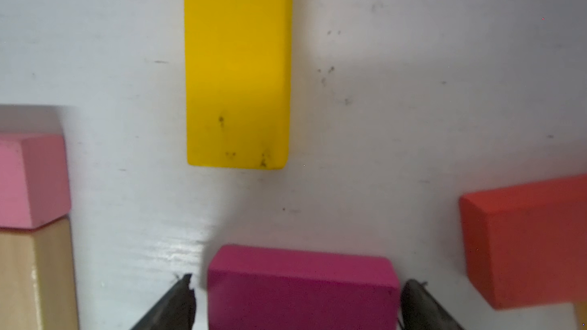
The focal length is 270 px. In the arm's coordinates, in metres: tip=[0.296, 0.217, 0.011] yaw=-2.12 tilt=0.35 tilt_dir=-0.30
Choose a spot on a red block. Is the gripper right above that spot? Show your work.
Red block: pixel (569, 238)
Where the gripper would land: (302, 298)
Offset right in the image: about 0.074 m
Offset up in the image: about 0.028 m
Image right, in the arm's axes = (cos(yaw), sin(yaw)) = (cos(-2.12), sin(-2.12)) = (-0.522, -0.853)
Image up, in the arm's axes = (-sin(yaw), cos(yaw)) = (0.853, -0.522)
Move = offset right * image right + offset up * image up = 0.074 * (-0.522, -0.853) + 0.028 * (0.853, -0.522) = (-0.015, -0.078) m
Goal = tip + move = (0.296, 0.217) + (-0.015, -0.078) = (0.281, 0.139) m
Length of the move = sqrt((-0.015)^2 + (-0.078)^2) = 0.079 m
Lined up (within 0.02 m)? 0.079 >= 0.02, so no
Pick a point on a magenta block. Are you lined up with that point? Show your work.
Magenta block: pixel (311, 306)
Where the gripper would land: (302, 298)
Offset right in the image: about 0.003 m
Offset up in the image: about 0.004 m
Image right, in the arm's axes = (cos(yaw), sin(yaw)) = (cos(-2.12), sin(-2.12)) = (-0.522, -0.853)
Image up, in the arm's axes = (-sin(yaw), cos(yaw)) = (0.853, -0.522)
Move = offset right * image right + offset up * image up = 0.003 * (-0.522, -0.853) + 0.004 * (0.853, -0.522) = (0.002, -0.005) m
Goal = tip + move = (0.296, 0.217) + (0.002, -0.005) = (0.298, 0.212) m
Length of the move = sqrt(0.002^2 + (-0.005)^2) = 0.005 m
Lined up (within 0.02 m)? 0.005 < 0.02, so yes
